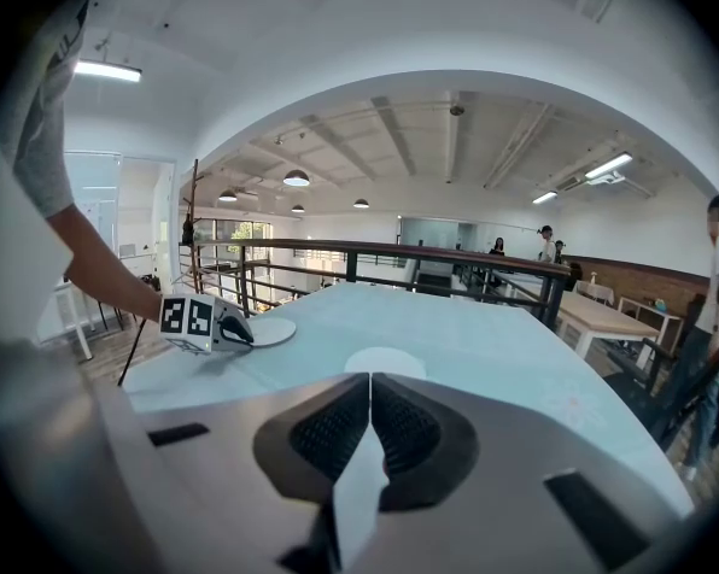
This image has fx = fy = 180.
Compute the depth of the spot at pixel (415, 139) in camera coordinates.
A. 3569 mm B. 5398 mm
A

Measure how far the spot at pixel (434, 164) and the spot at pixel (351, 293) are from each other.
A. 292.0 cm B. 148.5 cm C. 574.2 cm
C

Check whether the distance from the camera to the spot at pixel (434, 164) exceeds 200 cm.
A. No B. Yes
B

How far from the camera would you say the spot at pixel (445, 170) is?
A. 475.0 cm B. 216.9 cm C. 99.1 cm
A

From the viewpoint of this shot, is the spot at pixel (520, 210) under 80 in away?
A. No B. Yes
A

